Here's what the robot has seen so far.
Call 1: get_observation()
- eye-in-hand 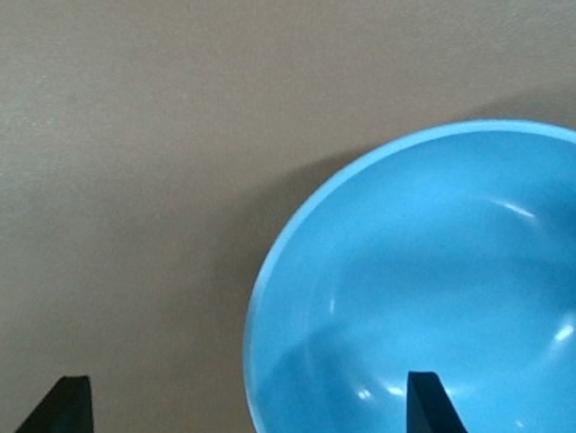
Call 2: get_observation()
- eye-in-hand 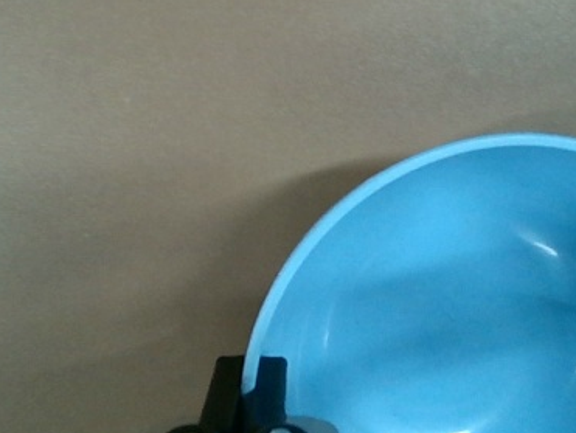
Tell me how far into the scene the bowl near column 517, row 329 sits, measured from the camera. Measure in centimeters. approx. 17.8 cm
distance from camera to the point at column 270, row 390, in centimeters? approx. 14.5 cm
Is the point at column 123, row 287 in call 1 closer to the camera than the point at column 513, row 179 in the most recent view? no
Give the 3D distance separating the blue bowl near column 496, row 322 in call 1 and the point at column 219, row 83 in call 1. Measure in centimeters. approx. 12.2 cm
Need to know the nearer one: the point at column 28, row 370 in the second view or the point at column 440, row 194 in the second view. the point at column 440, row 194 in the second view
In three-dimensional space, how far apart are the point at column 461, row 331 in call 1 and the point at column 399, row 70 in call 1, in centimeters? approx. 8.9 cm
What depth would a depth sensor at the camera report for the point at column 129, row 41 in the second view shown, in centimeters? approx. 17.4 cm
